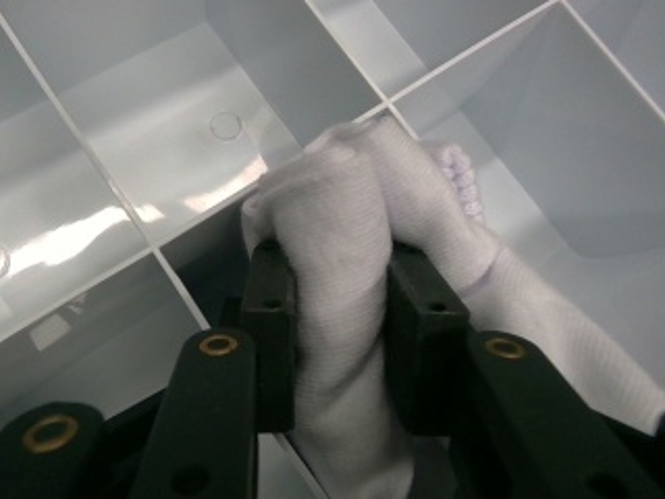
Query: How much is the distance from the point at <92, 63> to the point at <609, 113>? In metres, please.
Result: ~0.270 metres.
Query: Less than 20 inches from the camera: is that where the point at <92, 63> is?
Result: Yes.
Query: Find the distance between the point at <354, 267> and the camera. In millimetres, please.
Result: ~89 millimetres.
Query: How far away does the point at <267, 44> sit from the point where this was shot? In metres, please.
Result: ~0.236 metres.
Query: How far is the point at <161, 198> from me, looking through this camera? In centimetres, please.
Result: ~23.7 centimetres.
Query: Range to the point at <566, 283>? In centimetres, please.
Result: ~28.2 centimetres.
